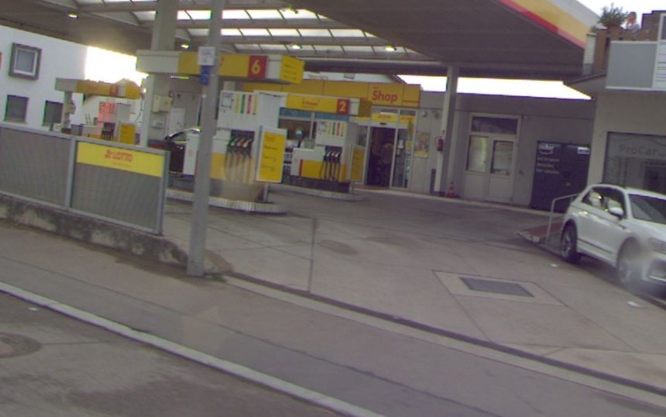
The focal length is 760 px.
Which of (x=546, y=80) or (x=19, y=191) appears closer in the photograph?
(x=19, y=191)

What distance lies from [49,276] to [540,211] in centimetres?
1737

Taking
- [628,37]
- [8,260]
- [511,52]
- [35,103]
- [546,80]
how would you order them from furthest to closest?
[35,103] → [546,80] → [511,52] → [628,37] → [8,260]

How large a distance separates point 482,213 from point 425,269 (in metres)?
11.6

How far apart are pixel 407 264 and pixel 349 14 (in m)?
10.5

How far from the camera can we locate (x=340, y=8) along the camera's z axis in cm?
1971

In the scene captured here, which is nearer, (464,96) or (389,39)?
(389,39)

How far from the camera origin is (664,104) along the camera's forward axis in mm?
15902

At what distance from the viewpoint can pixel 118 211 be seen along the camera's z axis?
10.5m

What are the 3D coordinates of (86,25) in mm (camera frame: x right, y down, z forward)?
(-8873, -6537, 30005)

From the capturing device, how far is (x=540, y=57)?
22264 millimetres

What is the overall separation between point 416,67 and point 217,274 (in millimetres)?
20292

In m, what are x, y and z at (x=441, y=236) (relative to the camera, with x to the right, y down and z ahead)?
(2.29, 0.56, 15.99)

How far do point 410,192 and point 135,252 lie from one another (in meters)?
18.2

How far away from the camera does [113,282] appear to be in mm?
8544

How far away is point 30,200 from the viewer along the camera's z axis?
11797 millimetres

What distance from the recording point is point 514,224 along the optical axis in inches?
810

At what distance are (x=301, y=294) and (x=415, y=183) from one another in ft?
62.7

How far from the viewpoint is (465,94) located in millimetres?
26256

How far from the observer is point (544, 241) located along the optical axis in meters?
17.9

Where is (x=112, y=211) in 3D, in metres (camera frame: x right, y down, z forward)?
(-2.79, 0.02, 10.62)

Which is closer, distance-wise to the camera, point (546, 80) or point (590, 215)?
point (590, 215)

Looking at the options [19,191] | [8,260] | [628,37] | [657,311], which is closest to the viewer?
[8,260]
